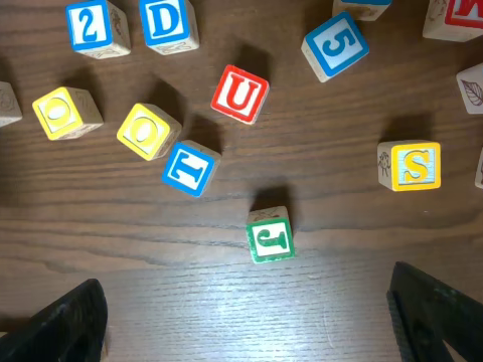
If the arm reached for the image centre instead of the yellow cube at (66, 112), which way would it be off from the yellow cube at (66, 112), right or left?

right

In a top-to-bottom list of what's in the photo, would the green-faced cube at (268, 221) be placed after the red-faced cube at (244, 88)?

yes

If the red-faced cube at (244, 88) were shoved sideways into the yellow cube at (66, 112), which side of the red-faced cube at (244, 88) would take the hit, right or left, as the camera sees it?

left

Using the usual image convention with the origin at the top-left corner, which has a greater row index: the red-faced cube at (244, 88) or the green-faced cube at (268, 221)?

the green-faced cube

